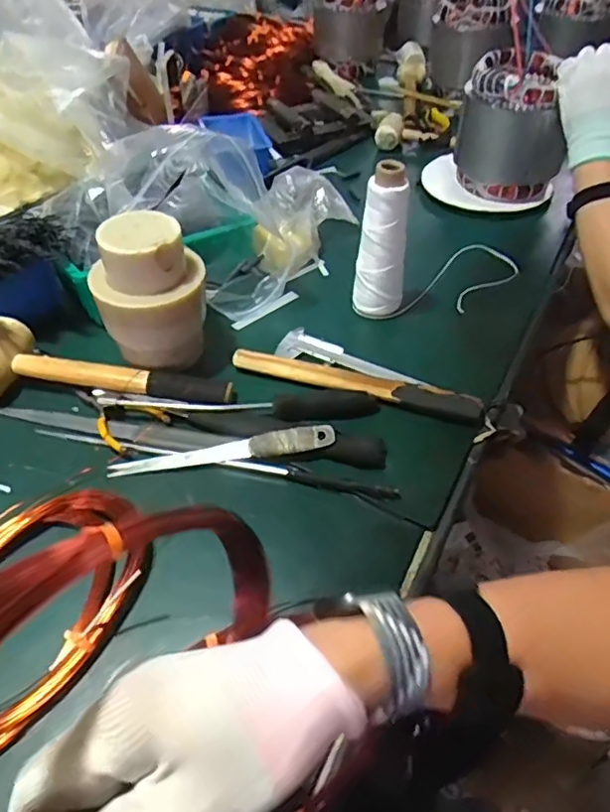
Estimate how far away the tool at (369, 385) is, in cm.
59.7
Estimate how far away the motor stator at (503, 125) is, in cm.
85.7
